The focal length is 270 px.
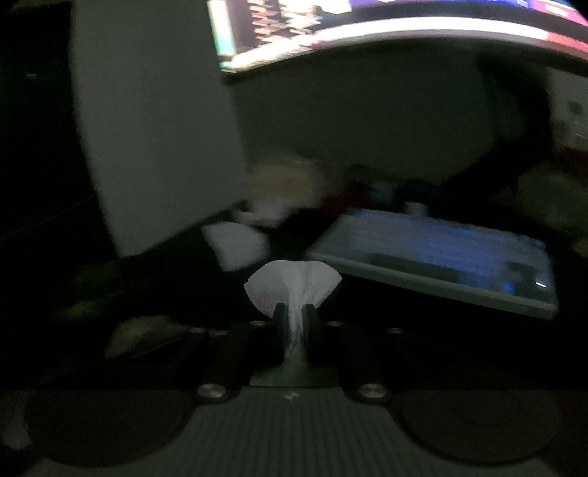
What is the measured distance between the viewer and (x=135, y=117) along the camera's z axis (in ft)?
2.655

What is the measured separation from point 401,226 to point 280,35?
298 millimetres

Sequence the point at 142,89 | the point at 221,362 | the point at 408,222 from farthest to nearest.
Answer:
1. the point at 142,89
2. the point at 408,222
3. the point at 221,362

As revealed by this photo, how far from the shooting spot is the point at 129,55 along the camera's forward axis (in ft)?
2.208

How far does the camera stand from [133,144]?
0.859m

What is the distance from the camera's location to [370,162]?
1.740ft

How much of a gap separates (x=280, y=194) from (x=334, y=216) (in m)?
0.111

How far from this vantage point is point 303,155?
605 mm

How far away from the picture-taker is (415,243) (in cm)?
32.0

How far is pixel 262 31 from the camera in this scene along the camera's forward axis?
0.882 feet

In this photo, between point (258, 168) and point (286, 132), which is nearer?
point (258, 168)

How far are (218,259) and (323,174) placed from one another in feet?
0.819

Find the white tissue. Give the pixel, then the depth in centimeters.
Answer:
(294, 284), 13.6 centimeters

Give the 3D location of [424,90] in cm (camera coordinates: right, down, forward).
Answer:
(23.4, -27.7, 39.8)

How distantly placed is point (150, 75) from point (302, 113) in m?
0.593

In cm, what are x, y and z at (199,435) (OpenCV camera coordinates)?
(-1.8, 3.6, 4.0)

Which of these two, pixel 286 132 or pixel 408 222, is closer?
pixel 408 222

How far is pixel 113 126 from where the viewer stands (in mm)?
803
